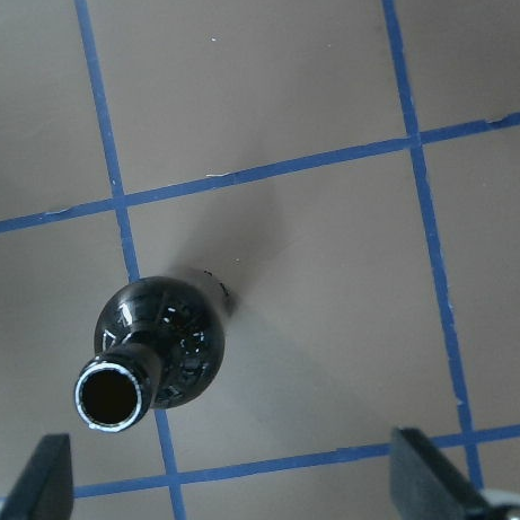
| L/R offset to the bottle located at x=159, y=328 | left: 2.7 cm |
